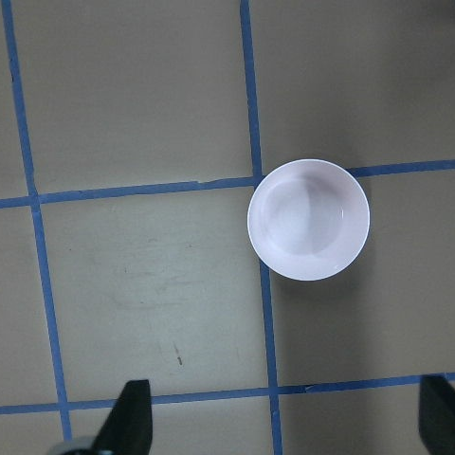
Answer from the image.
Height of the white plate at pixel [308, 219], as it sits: 0.037 m
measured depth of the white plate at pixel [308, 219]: 0.472 m
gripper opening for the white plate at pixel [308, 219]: 0.120 m
